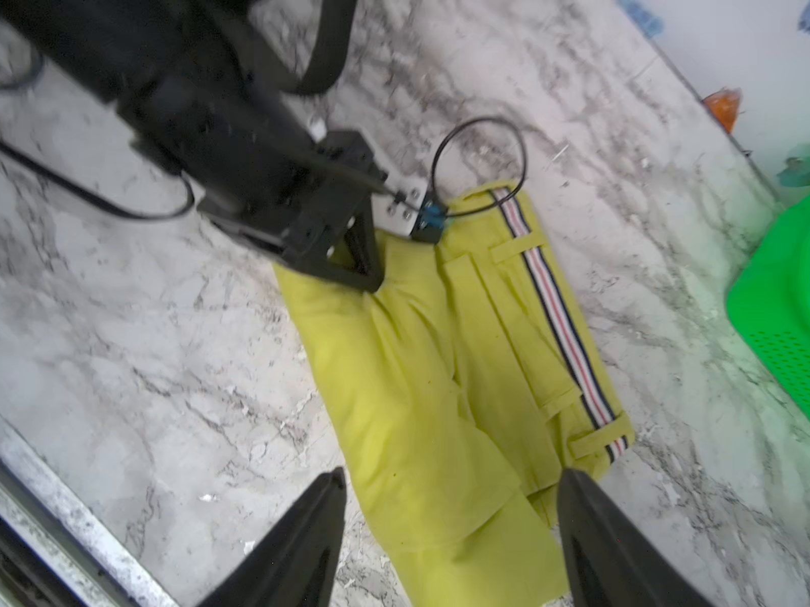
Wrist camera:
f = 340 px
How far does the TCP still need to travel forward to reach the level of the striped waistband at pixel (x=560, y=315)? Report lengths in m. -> Roughly 0.209 m ahead of the tips.
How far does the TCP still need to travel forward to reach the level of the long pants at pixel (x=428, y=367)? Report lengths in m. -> Roughly 0.133 m ahead of the tips.
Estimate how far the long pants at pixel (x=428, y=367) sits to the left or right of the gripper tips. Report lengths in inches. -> Estimate: 0.4 in to the left.
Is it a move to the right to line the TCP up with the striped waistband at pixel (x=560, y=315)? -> yes
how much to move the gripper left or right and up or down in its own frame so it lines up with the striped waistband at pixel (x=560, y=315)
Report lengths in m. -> It's 0.106 m to the right and 0.061 m down in the gripper's frame.
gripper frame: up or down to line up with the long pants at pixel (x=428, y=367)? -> In the gripper's frame, the vertical direction toward the long pants at pixel (x=428, y=367) is down.
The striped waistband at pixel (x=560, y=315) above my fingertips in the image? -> Yes.
